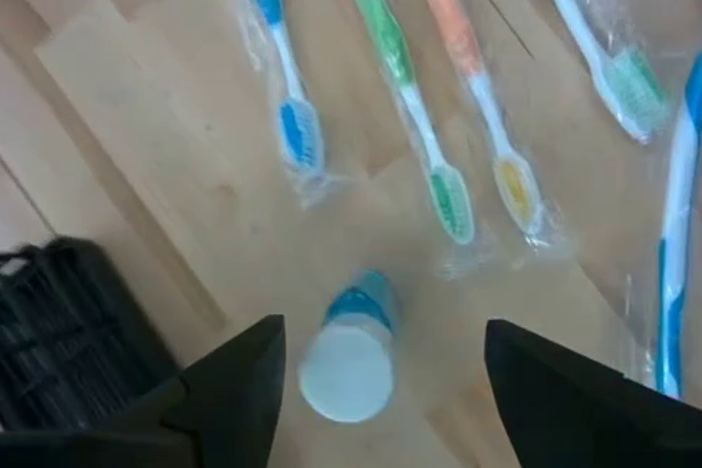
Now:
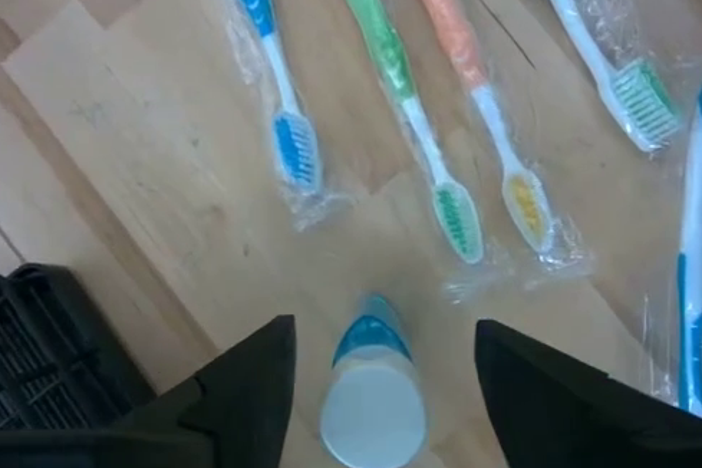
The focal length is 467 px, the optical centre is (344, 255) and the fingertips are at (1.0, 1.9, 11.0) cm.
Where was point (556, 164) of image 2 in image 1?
[548, 149]
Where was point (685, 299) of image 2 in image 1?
[664, 281]
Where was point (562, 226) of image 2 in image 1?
[548, 209]
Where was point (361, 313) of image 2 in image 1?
[351, 285]
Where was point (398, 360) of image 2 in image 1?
[376, 328]
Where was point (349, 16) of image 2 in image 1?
[352, 5]
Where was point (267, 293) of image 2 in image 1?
[273, 268]
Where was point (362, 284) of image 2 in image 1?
[360, 261]
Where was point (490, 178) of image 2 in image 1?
[483, 163]
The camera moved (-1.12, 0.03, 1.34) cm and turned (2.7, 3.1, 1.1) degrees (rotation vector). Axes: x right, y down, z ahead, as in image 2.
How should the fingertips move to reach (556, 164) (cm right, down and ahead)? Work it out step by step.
Same point in image 1: (548, 149)
Lens distortion: small
With the camera's turn undone = (548, 149) rotated by (-2.7, -3.1, -1.1) degrees = (515, 170)
Parallax in x = 515 − 556 = -41 px
Pixels from centre = 515 − 344 = 171 px
Depth = (focal length × move right − pixels from centre × move ahead) / parallax = (467 × (-1.12) − 171 × 1.34) / (-41) = (-523.04 − 229.14) / (-41) = -752.18 / (-41) = 18.3 cm
Right of the camera = (x − centre x) × depth / focal length = (556 − 344) × 18.3 / 467 = 8.3 cm
Down from the camera = (y − centre y) × depth / focal length = (164 − 255) × 18.3 / 467 = -3.6 cm
Offset = (right, down, depth) − fingertips = (8.3, -3.6, 18.3) − (1.0, 1.9, 11.0) = (7.3, -5.5, 7.3) cm
If I closed now, would that point be between the fingertips? no
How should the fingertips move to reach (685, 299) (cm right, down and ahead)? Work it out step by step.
Same point in image 1: (664, 281)
Lens distortion: small
With the camera's turn undone = (664, 281) rotated by (-2.7, -3.1, -1.1) degrees = (630, 296)
Parallax in x = 630 − 685 = -55 px
Pixels from centre = 630 − 344 = 286 px
Depth = (focal length × move right − pixels from centre × move ahead) / parallax = (467 × (-1.12) − 286 × 1.34) / (-55) = (-523.04 − 383.24) / (-55) = -906.28 / (-55) = 16.5 cm
Right of the camera ≈ 12.2 cm
Down from the camera ≈ 1.6 cm
Offset = (right, down, depth) − fingertips = (12.2, 1.6, 16.5) − (1.0, 1.9, 11.0) = (11.2, -0.3, 5.5) cm
If I closed now, would that point be between the fingertips? no
